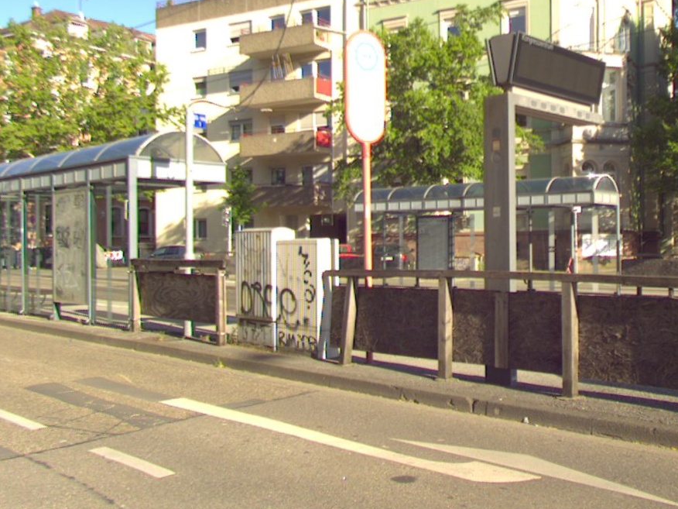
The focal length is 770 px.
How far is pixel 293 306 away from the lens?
9.13 metres

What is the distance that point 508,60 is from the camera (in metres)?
7.01

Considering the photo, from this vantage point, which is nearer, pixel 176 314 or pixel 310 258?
pixel 310 258

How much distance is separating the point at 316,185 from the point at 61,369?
31687 millimetres

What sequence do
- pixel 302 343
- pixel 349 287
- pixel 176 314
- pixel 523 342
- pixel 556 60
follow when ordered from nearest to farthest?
pixel 523 342, pixel 556 60, pixel 349 287, pixel 302 343, pixel 176 314

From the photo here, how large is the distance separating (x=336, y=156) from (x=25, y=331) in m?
29.1

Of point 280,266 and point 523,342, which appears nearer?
point 523,342

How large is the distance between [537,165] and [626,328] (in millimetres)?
30199

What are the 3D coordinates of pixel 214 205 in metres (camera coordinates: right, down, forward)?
(-7.13, -2.83, 46.78)

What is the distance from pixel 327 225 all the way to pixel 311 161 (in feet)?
11.5

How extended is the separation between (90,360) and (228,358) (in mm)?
1926

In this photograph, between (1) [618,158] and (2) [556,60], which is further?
(1) [618,158]

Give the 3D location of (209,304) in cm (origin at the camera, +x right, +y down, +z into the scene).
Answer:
(-163, 62, 1036)

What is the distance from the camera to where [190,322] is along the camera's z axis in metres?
10.7

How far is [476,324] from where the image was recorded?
280 inches

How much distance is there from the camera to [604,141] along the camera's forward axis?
33171 millimetres

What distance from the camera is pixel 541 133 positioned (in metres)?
34.8

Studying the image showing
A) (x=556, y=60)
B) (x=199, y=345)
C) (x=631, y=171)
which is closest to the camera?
(x=556, y=60)

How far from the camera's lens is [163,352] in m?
10.3

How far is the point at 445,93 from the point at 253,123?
15.5m

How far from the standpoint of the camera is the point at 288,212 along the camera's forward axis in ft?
143

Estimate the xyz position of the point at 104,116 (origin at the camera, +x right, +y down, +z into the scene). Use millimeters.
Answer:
(-13256, -7740, 46463)

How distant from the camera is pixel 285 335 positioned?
932 centimetres
